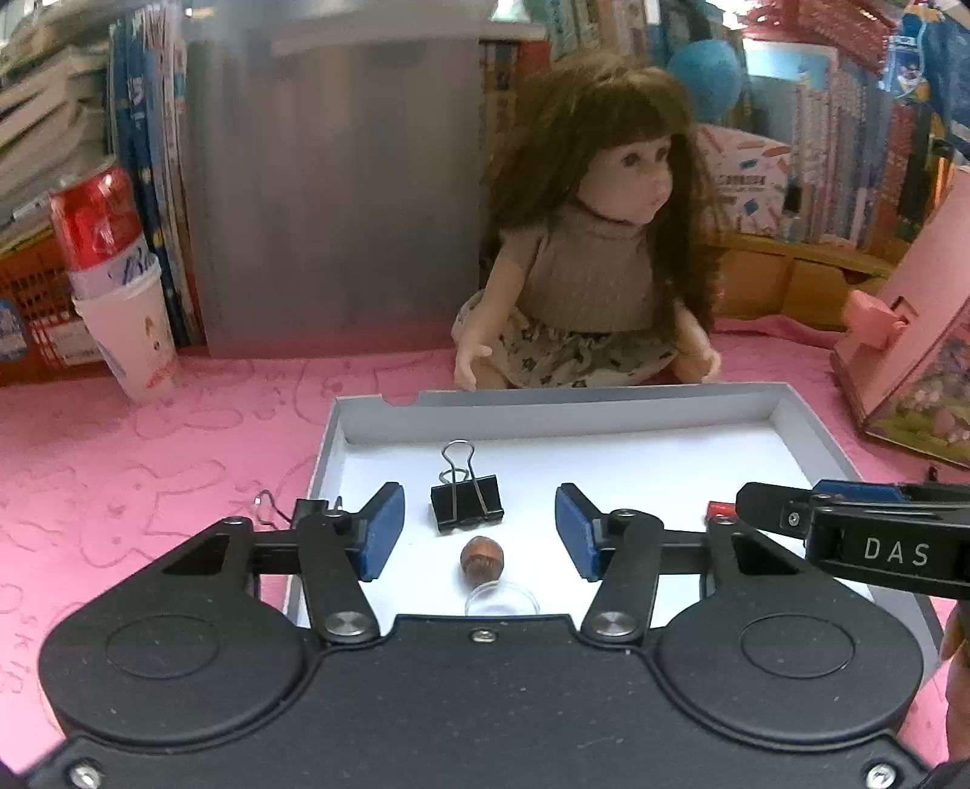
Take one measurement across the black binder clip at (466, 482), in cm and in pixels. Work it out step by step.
Physical size ≈ 3.3 cm
Opposite edges: (431, 490), (496, 477)
Size in pixels = √((496 - 431)² + (490 - 477)²) = 66 px
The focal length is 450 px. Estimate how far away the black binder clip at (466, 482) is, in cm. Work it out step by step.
Depth = focal length × physical size / size in pixels = 450 × 3.3 / 66 = 22.5 cm
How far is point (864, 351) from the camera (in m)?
0.29
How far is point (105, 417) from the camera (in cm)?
26.4
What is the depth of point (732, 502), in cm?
23.0
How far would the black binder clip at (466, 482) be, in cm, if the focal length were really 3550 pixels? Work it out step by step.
Depth = focal length × physical size / size in pixels = 3550 × 3.3 / 66 = 177.5 cm
